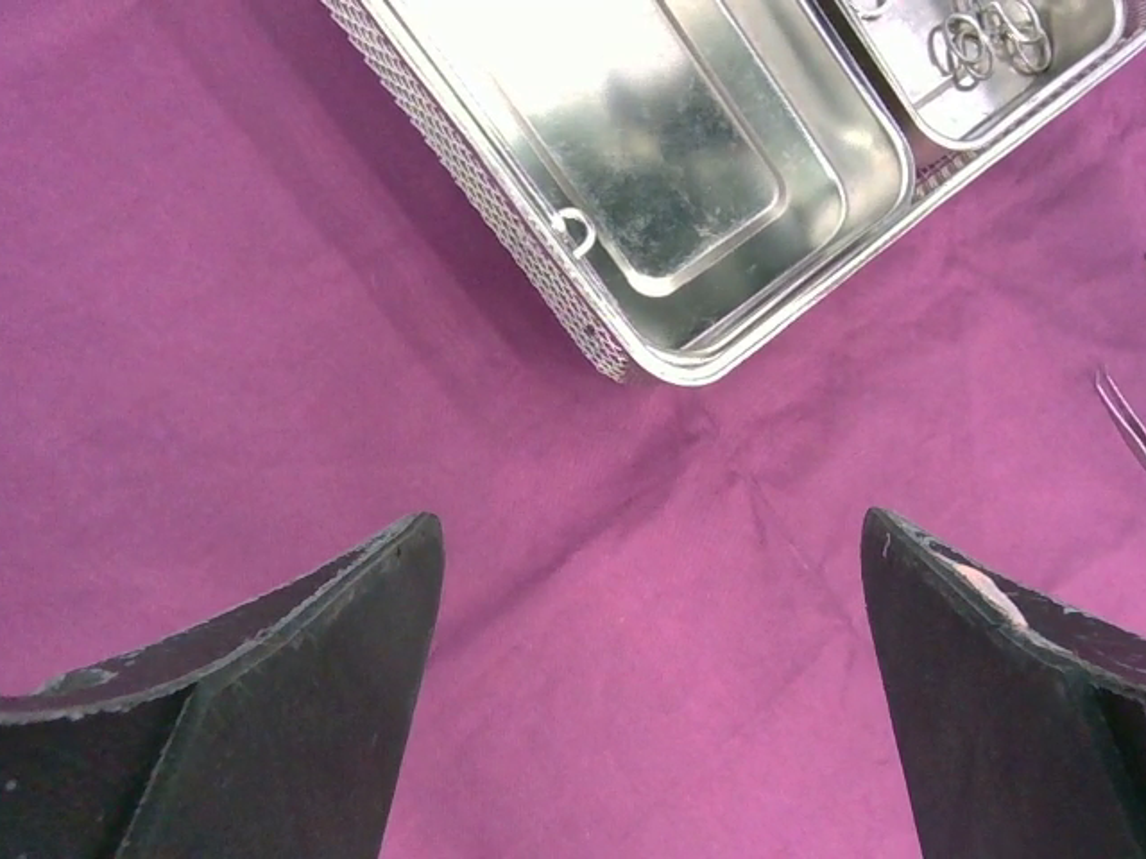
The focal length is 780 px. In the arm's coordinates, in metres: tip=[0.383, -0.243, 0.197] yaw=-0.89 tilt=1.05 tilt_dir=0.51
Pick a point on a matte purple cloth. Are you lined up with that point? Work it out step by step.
Matte purple cloth: at (231, 357)
Where the gripper would land if it went straight down: (529, 535)
Offset right in the image ≈ -0.115 m
Offset up in the image ≈ 0.068 m
Image right, in the arm's axes = (cos(yaw), sin(yaw)) = (cos(-0.89), sin(-0.89)) = (0.629, -0.777)
Image up, in the arm's axes = (-sin(yaw), cos(yaw)) = (0.777, 0.629)
Move = offset right × image right + offset up × image up = -0.115 × (0.629, -0.777) + 0.068 × (0.777, 0.629) = (-0.019, 0.132) m
New position = tip + move = (0.383, -0.243) + (-0.019, 0.132) = (0.364, -0.111) m
Distance to move = √((-0.019)² + 0.132²) = 0.133 m
Lined up (within 0.02 m)? 0.133 ≥ 0.02, so no
